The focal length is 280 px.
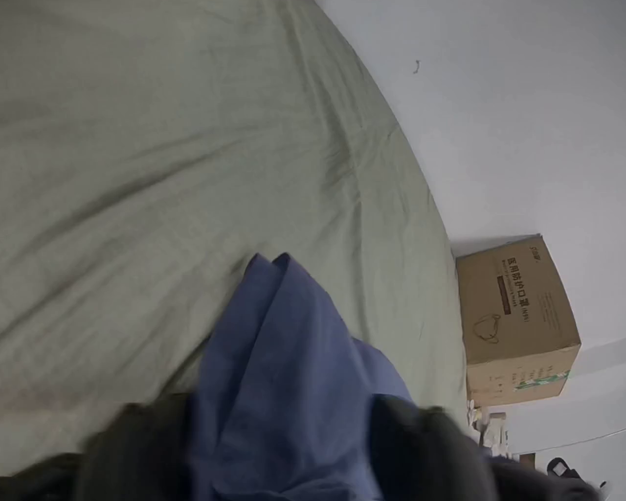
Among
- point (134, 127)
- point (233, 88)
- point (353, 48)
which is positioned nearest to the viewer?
point (134, 127)

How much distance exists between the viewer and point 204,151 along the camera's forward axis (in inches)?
5.61

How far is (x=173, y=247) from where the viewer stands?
0.111 metres

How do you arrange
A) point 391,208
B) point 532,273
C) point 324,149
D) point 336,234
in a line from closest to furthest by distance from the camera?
point 336,234 < point 324,149 < point 391,208 < point 532,273

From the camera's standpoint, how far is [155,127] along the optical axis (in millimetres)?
118

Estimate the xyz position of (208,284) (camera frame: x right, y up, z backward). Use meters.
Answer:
(-0.048, -0.015, -0.121)

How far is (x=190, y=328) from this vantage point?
0.106 meters

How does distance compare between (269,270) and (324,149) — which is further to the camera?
(324,149)

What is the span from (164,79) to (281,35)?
252 mm

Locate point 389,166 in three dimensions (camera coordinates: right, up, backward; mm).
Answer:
(149, 165, -520)

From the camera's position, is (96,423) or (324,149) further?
(324,149)

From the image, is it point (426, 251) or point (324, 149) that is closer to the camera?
point (324, 149)

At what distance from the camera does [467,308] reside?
110.0 centimetres

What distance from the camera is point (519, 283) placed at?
1.016 m

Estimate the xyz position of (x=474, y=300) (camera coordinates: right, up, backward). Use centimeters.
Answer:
(72.9, -20.6, -111.1)

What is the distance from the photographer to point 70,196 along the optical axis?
7.6 centimetres

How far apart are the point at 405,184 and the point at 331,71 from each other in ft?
0.984

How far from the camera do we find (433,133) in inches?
38.56

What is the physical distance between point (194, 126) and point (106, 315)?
0.114 metres

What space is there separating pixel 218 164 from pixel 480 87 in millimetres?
1086

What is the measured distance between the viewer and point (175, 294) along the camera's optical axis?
0.105m

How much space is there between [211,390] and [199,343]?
2.1 cm

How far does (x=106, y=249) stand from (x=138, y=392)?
2.17 inches
